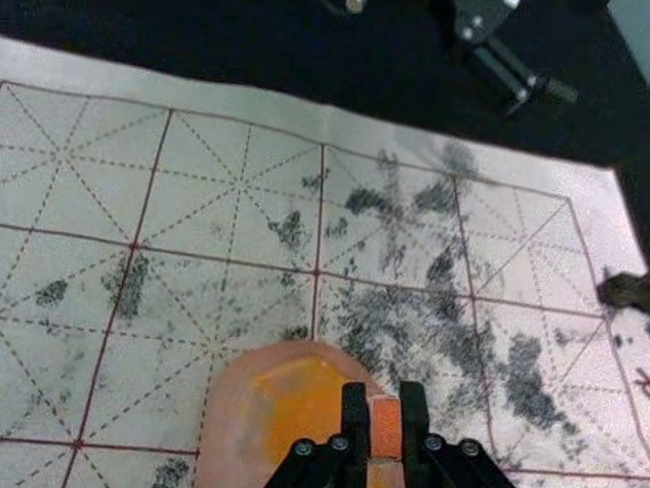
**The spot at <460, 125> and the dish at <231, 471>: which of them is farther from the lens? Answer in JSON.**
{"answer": "spot at <460, 125>"}

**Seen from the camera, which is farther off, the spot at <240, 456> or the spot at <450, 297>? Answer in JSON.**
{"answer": "spot at <450, 297>"}

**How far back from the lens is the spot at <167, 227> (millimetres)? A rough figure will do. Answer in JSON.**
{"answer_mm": 294}

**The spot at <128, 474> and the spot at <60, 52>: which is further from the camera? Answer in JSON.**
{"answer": "spot at <60, 52>"}

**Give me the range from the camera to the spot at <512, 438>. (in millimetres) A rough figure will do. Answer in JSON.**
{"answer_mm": 275}

